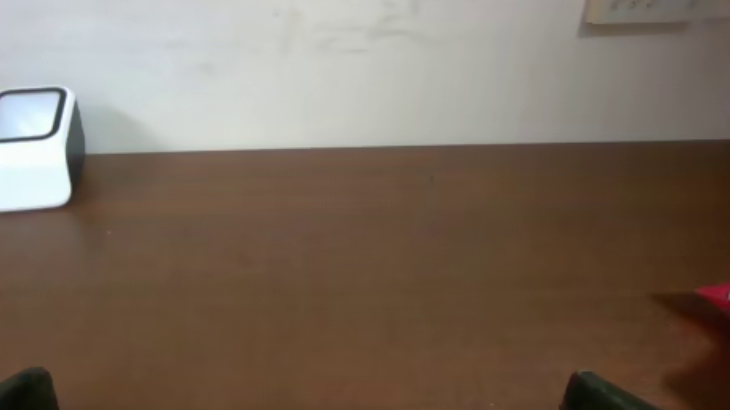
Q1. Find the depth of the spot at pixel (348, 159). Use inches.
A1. 23.7 in

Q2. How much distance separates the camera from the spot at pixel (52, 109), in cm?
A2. 49.7 cm

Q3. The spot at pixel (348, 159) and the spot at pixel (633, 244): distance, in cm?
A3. 29.4 cm

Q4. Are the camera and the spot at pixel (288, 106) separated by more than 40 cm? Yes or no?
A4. yes

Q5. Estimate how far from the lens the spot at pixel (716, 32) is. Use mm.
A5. 623 mm

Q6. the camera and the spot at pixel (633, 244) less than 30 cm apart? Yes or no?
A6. no

